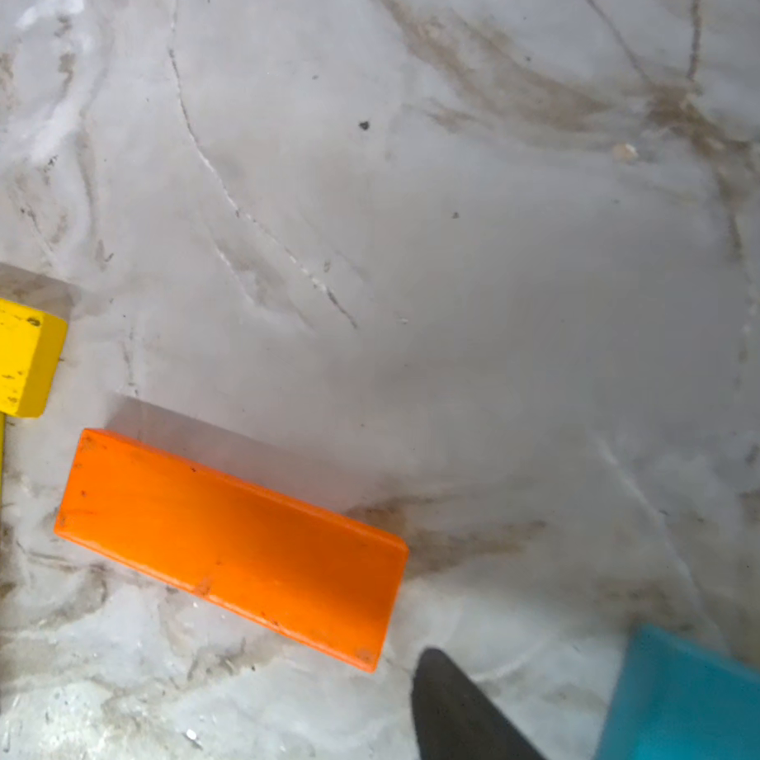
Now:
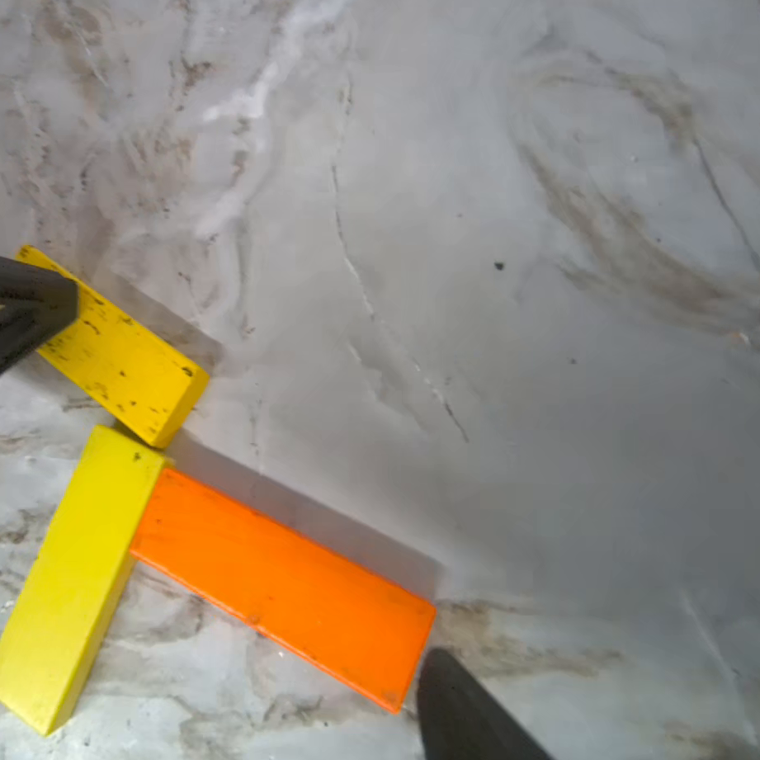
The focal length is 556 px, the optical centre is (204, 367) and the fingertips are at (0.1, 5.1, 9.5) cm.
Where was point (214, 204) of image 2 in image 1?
[47, 122]
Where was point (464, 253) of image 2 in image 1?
[325, 119]
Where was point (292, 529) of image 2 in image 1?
[196, 465]
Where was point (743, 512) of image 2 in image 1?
[651, 340]
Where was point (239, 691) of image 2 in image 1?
[158, 655]
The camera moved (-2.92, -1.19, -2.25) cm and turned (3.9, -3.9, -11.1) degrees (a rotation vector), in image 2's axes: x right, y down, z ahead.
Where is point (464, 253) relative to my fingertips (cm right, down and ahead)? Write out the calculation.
In image 1: (325, 119)
Lens distortion: small, but non-square pixels can throw off triangulation
Depth by eye ~ 18.3 cm
Right of the camera ~ 8.6 cm
Down from the camera ~ -3.5 cm
From the fingertips = (right, down, depth) - fingertips = (8.6, -3.5, 18.3) - (0.1, 5.1, 9.5) = (8.5, -8.6, 8.8) cm
Between the fingers? no
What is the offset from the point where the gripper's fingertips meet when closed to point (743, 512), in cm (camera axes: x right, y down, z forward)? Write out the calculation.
In image 1: (651, 340)
Lens distortion: small, but non-square pixels can throw off triangulation
Depth by eye ~ 14.8 cm
Right of the camera ~ 14.4 cm
Down from the camera ~ 3.6 cm
From the fingertips = (right, down, depth) - fingertips = (14.4, 3.6, 14.8) - (0.1, 5.1, 9.5) = (14.3, -1.5, 5.3) cm
Between the fingers? no
